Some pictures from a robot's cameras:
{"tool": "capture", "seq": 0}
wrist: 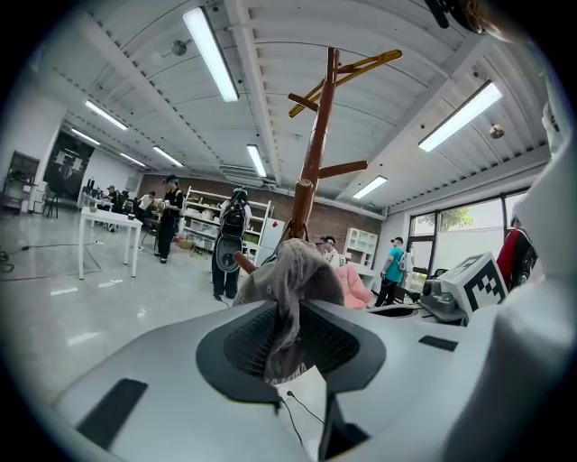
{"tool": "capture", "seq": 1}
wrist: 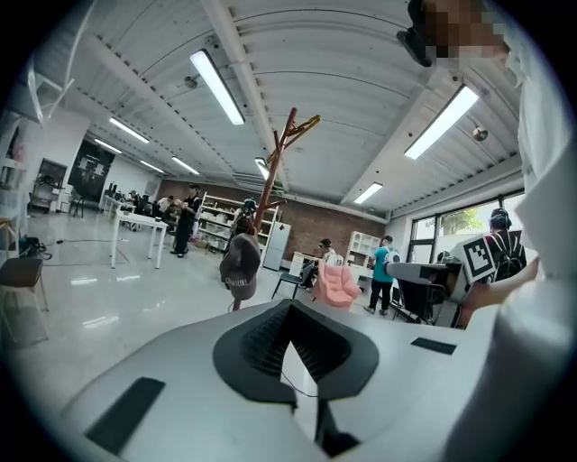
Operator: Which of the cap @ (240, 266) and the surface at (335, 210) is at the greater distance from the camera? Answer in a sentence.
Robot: Seen from the camera, of the cap @ (240, 266) and the surface at (335, 210) the further one is the surface at (335, 210).
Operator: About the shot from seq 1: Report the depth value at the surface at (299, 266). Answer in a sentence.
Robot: From the lens, the surface at (299, 266) is about 4.29 metres away.
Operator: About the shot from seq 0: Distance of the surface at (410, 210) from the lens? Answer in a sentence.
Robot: Looking through the camera, the surface at (410, 210) is about 3.10 metres away.
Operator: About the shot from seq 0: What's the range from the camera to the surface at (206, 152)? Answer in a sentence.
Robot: The z-distance from the camera to the surface at (206, 152) is 3.15 metres.
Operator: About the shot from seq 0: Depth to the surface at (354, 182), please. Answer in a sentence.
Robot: The camera's distance to the surface at (354, 182) comes out to 3.02 metres.
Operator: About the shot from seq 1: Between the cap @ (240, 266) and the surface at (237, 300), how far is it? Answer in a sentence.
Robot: From the surface at (237, 300) to the cap @ (240, 266) it is 0.18 metres.
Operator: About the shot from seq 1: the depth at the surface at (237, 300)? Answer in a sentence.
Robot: The distance from the camera to the surface at (237, 300) is 0.52 metres.
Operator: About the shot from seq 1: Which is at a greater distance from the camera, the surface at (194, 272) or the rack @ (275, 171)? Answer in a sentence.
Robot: From the camera's viewpoint, the farther of the surface at (194, 272) and the rack @ (275, 171) is the surface at (194, 272).
